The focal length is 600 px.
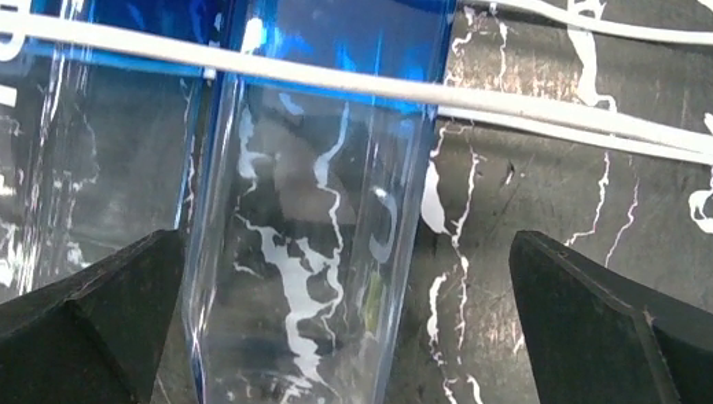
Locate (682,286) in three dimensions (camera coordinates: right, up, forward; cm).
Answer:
(12.1, -3.1, 22.4)

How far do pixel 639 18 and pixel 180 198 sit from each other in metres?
0.176

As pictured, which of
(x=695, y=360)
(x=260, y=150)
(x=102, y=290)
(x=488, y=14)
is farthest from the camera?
(x=488, y=14)

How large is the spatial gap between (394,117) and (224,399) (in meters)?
0.087

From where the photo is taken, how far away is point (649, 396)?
0.083 metres

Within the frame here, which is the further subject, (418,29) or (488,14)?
(488,14)

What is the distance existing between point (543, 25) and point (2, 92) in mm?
176

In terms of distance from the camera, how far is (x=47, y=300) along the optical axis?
97 mm

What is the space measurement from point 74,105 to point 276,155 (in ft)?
0.181

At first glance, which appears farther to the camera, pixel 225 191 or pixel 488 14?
pixel 488 14

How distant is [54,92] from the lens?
0.149 m

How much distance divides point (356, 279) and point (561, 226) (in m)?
0.099

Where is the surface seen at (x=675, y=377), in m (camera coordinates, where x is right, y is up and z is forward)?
(0.040, -0.022, 0.076)

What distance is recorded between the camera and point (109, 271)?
11.2cm

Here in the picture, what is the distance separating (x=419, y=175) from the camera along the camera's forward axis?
0.167 metres

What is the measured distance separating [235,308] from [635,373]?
9.9 cm

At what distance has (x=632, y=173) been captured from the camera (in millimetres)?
219

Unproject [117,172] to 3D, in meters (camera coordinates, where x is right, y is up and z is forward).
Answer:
(-0.070, 0.009, 0.173)

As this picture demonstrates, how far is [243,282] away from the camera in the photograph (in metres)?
0.154

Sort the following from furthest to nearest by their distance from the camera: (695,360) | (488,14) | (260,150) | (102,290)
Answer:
(488,14), (260,150), (102,290), (695,360)

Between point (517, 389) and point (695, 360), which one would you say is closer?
point (695, 360)

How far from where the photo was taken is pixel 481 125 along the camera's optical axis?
0.221 m

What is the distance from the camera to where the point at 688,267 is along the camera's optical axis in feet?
0.730
